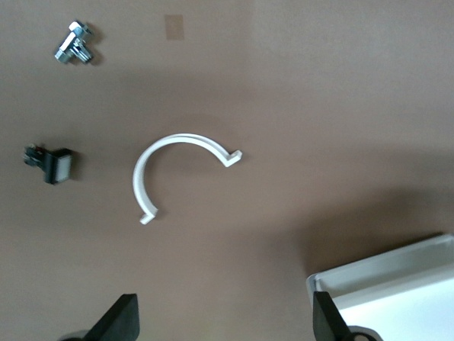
Input: How far are the fingers' ends from the tiny blue-grey metal component seen at 73,46, in centimetres?
Output: 38.7 cm.
Input: Is the white curved clip right of the gripper or left of it?
Output: Left.
Input: Along the direction of approach, how far does the white curved clip lie ahead of the tips, in centimetres?
Output: 28.5 cm.
Input: Gripper-frame vertical error to the white curved clip, in centimetres?
Output: Up: 7.7 cm.
